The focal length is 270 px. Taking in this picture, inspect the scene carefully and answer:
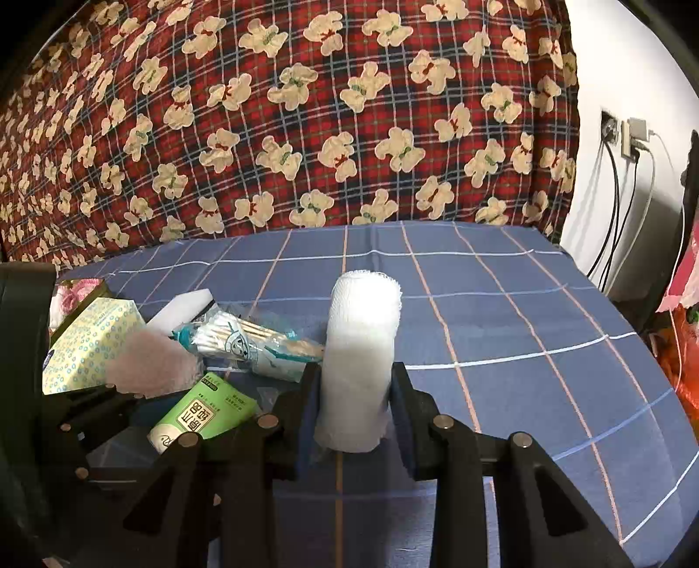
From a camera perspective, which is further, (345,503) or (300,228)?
(300,228)

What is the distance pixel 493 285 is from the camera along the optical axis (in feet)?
0.90

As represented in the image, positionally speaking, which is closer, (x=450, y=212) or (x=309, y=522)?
(x=309, y=522)

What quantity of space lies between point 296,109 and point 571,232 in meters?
0.59

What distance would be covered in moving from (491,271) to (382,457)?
0.26 m

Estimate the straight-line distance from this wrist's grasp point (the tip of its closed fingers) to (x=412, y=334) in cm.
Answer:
10.3

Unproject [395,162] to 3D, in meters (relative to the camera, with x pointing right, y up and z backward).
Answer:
(0.066, 0.214, -0.373)

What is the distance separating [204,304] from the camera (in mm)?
216

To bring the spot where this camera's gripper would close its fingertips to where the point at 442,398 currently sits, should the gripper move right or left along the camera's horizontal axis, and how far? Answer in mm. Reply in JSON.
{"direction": "right", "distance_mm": 60}

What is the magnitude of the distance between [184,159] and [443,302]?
440mm

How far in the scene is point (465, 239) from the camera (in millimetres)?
372

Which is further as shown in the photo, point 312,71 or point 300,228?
point 300,228

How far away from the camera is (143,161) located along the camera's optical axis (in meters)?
0.31

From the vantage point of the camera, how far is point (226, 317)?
0.18m

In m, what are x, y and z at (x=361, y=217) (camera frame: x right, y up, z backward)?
(0.015, 0.139, -0.432)

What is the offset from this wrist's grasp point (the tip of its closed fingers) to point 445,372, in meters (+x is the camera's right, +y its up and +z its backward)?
(0.068, -0.016, -0.057)

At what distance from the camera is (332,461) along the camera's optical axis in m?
0.14

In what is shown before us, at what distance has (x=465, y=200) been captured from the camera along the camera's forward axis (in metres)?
0.41

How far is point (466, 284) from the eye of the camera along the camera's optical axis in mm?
279

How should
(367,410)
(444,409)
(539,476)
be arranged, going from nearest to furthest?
1. (539,476)
2. (367,410)
3. (444,409)

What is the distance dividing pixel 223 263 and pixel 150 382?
232 mm

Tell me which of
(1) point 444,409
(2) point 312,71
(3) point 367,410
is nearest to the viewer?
(3) point 367,410

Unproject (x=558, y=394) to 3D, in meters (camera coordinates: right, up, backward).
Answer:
(0.159, -0.072, -0.153)

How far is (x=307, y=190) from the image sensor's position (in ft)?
1.32

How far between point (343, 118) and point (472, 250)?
0.883 feet

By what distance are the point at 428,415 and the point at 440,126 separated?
0.40 m

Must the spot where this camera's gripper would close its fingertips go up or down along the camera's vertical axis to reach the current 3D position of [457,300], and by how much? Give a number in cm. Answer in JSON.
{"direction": "up", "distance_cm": 3.7}
